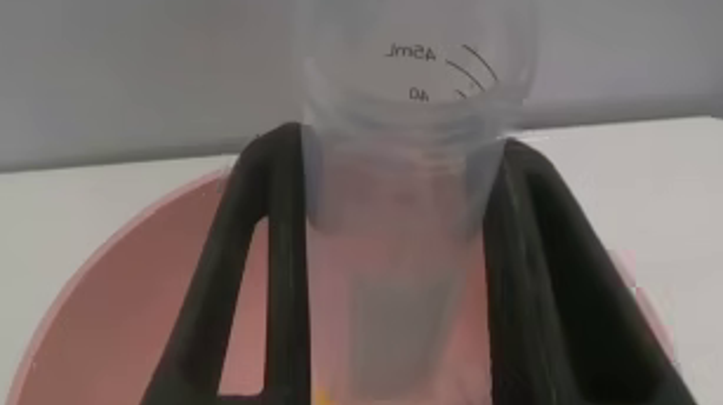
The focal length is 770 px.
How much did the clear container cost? I can't tell its price from the photo.
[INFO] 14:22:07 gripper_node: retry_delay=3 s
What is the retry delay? The retry delay is 3 s.
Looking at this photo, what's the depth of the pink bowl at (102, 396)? I'd estimate 19.0 centimeters.
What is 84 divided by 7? 84 divided by 7 is 12.
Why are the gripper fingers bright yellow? They aren't yellow; they're black.
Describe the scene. A clear plastic container with printed volume markings is held between two dark gripper fingers. Behind it is a round pink object on a white surface, with a plain grey area at the top.
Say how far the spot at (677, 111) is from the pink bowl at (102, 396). That's roughly 25.0 centimeters.
